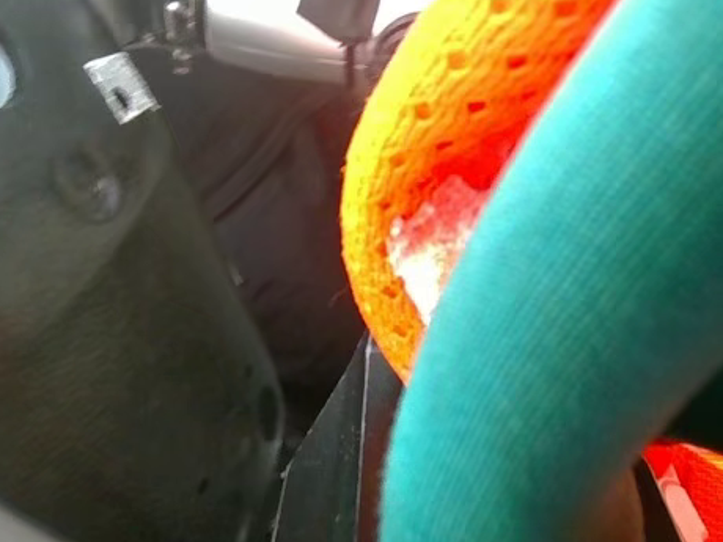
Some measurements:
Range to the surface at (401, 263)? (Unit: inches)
Somewhere near 2.6 inches.
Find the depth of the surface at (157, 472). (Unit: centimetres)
Looks like 22.0 centimetres.
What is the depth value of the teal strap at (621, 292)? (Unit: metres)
I'd say 0.045 metres.
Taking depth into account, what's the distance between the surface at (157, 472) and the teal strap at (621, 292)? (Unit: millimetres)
My estimate is 209 millimetres.
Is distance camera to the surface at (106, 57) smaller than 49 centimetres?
Yes
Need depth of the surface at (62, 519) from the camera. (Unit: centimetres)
That's 18.9 centimetres.
